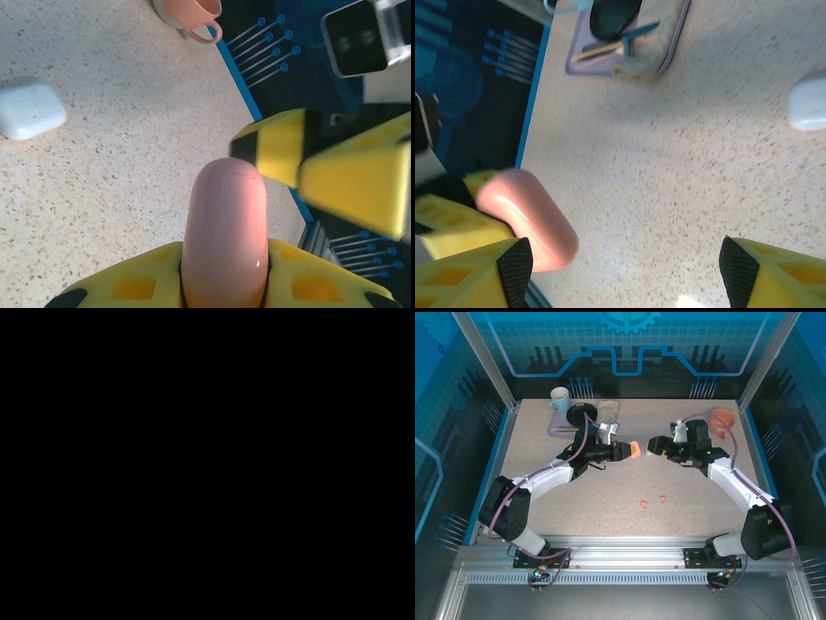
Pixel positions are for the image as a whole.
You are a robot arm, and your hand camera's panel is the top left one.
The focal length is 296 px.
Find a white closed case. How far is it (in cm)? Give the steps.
Pixel: (25, 109)
Edges: (15, 87), (36, 135)
Apparent size = √((36 − 15)² + (135 − 87)²) = 52 px
True size ≈ 4.3 cm
Distance from the camera = focal length × true size ÷ apparent size = 296 × 4.3 ÷ 52 = 24.5 cm
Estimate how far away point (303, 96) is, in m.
0.650
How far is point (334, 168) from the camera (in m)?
0.113
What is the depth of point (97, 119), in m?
0.322
